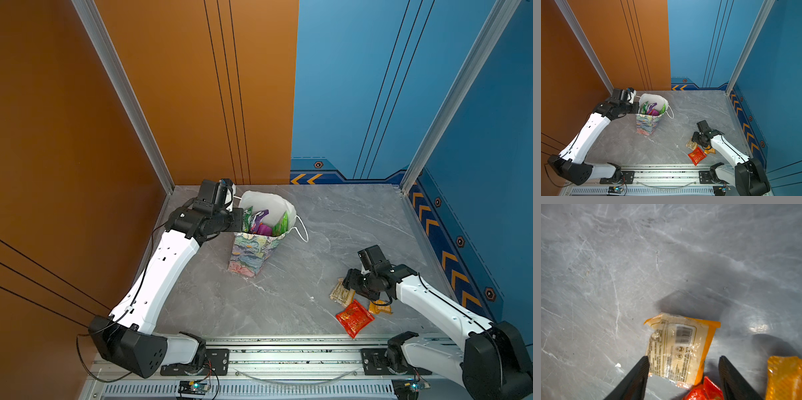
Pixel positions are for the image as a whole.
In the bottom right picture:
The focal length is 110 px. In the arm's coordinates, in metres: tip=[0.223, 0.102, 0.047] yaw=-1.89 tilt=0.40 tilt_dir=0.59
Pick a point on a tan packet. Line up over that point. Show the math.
Tan packet: at (680, 340)
Spot straight below the gripper: (685, 352)
Gap right in the picture ≈ -0.005 m
Gap up in the picture ≈ 0.012 m
Picture right, in the arm's axes = (cos(yaw), sin(yaw)) = (cos(-1.89), sin(-1.89)) = (-0.314, -0.949)
Picture up, in the arm's axes = (-sin(yaw), cos(yaw)) = (0.949, -0.314)
Move = gap right × picture right + gap up × picture up = -0.005 × (-0.314, -0.949) + 0.012 × (0.949, -0.314) = (0.013, 0.001) m
Goal = tip + move = (0.223, 0.102) + (0.013, 0.001) = (0.236, 0.103) m
Distance to move = √(0.013² + 0.001²) = 0.013 m
Lined up before moving (within 0.02 m)? 0.013 < 0.02, so yes
